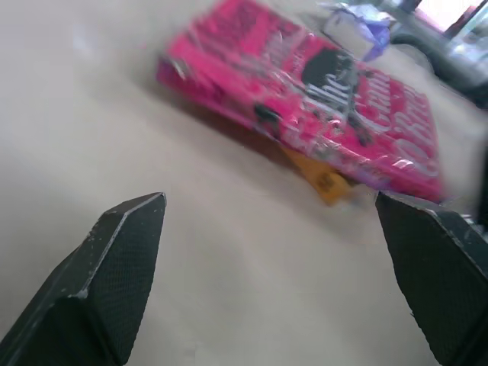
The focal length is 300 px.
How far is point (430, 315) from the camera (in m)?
0.072
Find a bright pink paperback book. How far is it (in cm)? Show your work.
Pixel: (242, 61)
Endpoints: (185, 30), (438, 159)
Size in the image = sqrt((438 - 185)^2 + (159 - 30)^2) = 284 px
Physical size ≈ 22.1 cm
Distance from the camera = focal length * physical size / size in the image = 300 * 22.1 / 284 = 23.3 cm
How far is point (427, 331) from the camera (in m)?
0.073
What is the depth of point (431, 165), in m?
0.232
